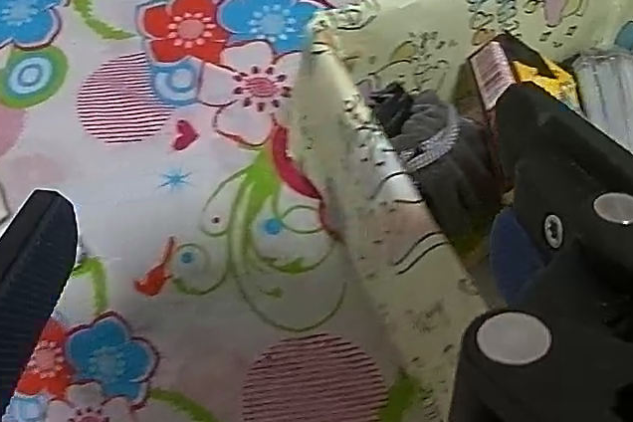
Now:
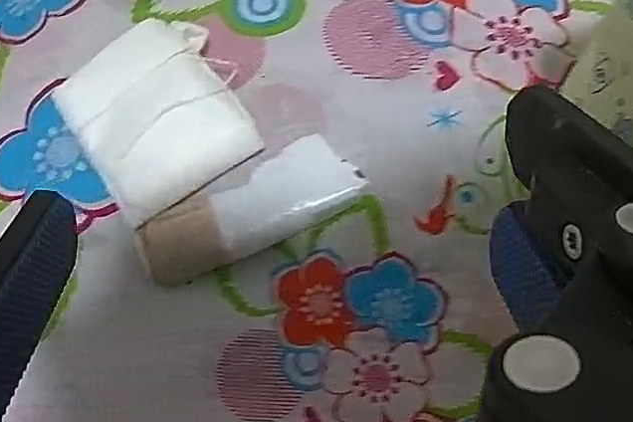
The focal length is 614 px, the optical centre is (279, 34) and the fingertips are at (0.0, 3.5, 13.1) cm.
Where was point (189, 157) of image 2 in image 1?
out of view
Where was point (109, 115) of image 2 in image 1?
out of view
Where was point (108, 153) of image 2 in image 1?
out of view
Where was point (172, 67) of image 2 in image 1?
out of view
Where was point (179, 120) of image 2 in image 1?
out of view
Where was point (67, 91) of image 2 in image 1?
out of view
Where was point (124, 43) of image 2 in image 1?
out of view
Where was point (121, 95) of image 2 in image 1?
out of view
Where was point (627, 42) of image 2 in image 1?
[310, 101]
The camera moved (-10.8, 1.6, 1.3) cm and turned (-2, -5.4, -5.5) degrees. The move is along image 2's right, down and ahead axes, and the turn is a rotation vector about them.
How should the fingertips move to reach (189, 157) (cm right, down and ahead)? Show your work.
In image 1: out of view, so can't triangulate
Depth: about 25.4 cm
Right of the camera = (x - centre x) * depth / focal length = (189 - 279) * 25.4 / 614 = -3.7 cm
Down from the camera = (y - centre y) * depth / focal length = (157 - 34) * 25.4 / 614 = 5.1 cm
From the fingertips = (right, down, depth) - fingertips = (-3.7, 5.1, 25.4) - (0.0, 3.5, 13.1) = (-3.7, 1.6, 12.3) cm
Would closing now pinch that exact spot? no
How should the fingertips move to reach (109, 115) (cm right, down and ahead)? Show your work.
In image 1: out of view, so can't triangulate
Depth: about 26.9 cm
Right of the camera: about -7.7 cm
Down from the camera: about 3.7 cm
From the fingertips = (right, down, depth) - fingertips = (-7.7, 3.7, 26.9) - (0.0, 3.5, 13.1) = (-7.7, 0.2, 13.8) cm
Would closing now pinch that exact spot? no
